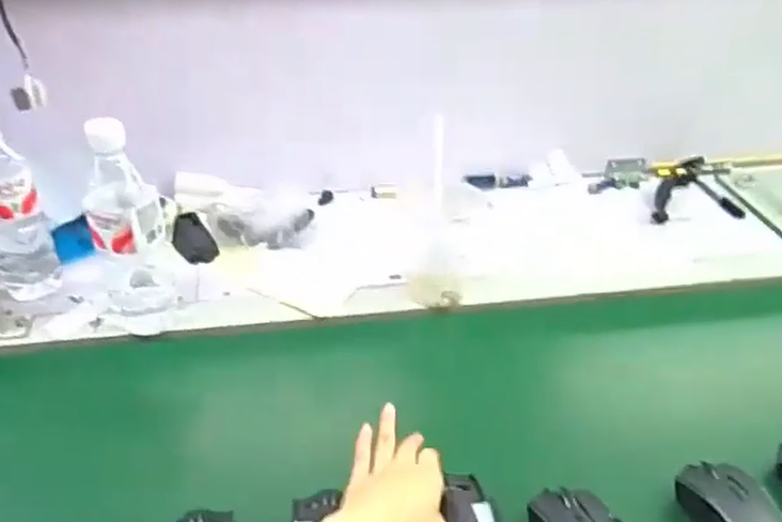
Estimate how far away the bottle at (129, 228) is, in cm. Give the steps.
Opposite edges: (96, 117), (153, 314)
Physical size: about 20.7 cm
Size in pixels = sqrt((153 - 96)^2 + (314 - 117)^2) = 205 px
Focal length: about 730 px
Depth = focal length * physical size / size in pixels = 730 * 20.7 / 205 = 73.7 cm
